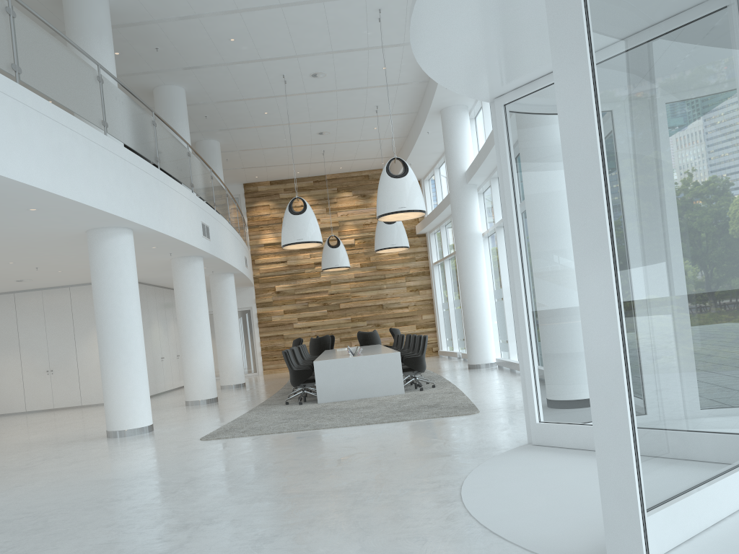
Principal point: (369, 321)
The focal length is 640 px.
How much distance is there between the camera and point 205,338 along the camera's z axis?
13382 millimetres

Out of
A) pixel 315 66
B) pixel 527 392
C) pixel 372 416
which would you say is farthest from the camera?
pixel 315 66

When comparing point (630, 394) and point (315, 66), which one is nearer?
point (630, 394)

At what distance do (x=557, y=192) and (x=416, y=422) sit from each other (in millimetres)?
3501

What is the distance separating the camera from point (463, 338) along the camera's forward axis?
1967 centimetres

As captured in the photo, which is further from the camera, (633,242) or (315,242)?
(315,242)

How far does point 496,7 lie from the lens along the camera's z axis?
405 cm

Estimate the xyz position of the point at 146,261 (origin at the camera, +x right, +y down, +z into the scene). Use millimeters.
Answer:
(-4680, -1254, 13410)

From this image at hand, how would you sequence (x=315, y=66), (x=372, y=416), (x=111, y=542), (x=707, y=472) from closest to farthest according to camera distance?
(x=707, y=472)
(x=111, y=542)
(x=372, y=416)
(x=315, y=66)

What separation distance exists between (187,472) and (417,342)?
6.90 m

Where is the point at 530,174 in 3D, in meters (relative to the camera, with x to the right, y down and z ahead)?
(1.39, -1.28, 5.55)

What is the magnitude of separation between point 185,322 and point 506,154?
9.23m

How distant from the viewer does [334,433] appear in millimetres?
7635

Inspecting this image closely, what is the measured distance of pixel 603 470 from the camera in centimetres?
276

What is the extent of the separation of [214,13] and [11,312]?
975 centimetres

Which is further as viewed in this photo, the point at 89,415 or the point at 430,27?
the point at 89,415

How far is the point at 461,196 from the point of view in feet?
48.8

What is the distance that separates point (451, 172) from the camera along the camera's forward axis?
15.0 m

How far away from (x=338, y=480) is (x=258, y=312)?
57.5ft

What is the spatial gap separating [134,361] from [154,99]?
265 inches

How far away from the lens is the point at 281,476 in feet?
18.2

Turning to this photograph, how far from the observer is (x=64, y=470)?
7.05m

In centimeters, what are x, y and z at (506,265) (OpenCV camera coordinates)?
(302, -124, 1412)
